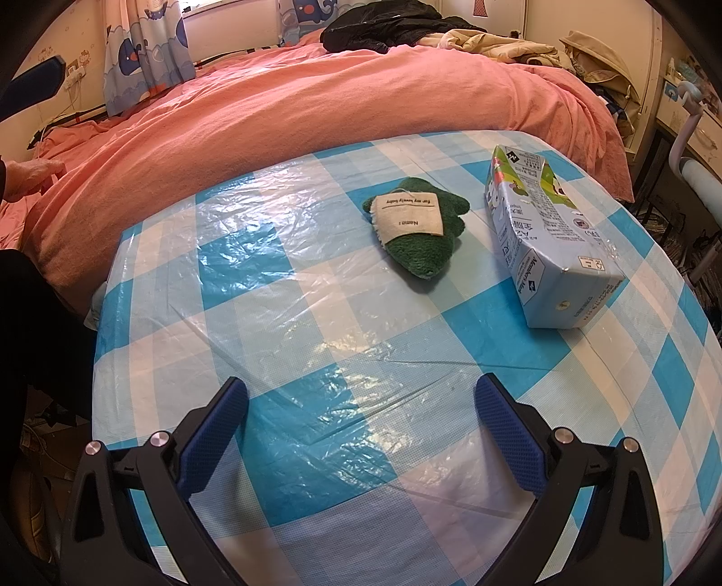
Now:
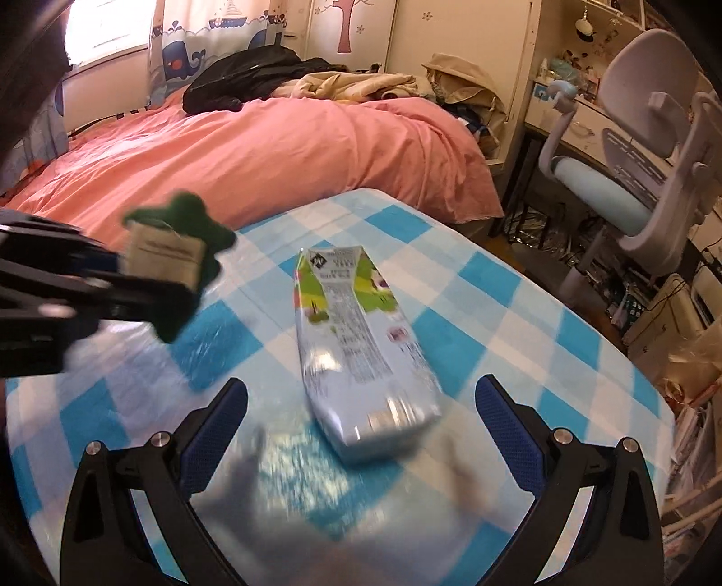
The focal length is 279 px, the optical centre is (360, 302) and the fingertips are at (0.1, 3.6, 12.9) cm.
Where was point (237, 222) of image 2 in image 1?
[417, 127]
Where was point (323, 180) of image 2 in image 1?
[490, 115]
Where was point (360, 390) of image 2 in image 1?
[563, 243]
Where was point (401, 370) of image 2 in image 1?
[590, 243]
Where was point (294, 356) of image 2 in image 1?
[485, 231]
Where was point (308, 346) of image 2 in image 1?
[514, 208]
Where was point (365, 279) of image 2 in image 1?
[548, 183]
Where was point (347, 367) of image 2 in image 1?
[548, 230]
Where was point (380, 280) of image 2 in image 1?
[558, 188]
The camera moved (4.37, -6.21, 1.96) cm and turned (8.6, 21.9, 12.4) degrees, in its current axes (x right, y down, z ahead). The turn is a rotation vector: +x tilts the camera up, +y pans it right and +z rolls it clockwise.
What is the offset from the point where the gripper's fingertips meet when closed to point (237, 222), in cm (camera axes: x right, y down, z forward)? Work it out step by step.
In image 1: (417, 127)
Lens distortion: too large to triangulate
Estimated depth ≈ 24.4 cm
Right of the camera ≈ -12.1 cm
Down from the camera ≈ -7.9 cm
From the fingertips = (right, down, depth) - fingertips = (-12.1, -7.9, 24.4) - (0.1, 3.6, 12.9) = (-12.2, -11.5, 11.5) cm
Would the fingertips close on that exact spot? no
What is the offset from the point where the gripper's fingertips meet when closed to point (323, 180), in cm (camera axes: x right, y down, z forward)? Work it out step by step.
In image 1: (490, 115)
Lens distortion: too large to triangulate
Estimated depth ≈ 30.6 cm
Right of the camera ≈ -4.5 cm
Down from the camera ≈ -14.6 cm
From the fingertips = (right, down, depth) - fingertips = (-4.5, -14.6, 30.6) - (0.1, 3.6, 12.9) = (-4.6, -18.2, 17.7) cm
Would the fingertips close on that exact spot? no
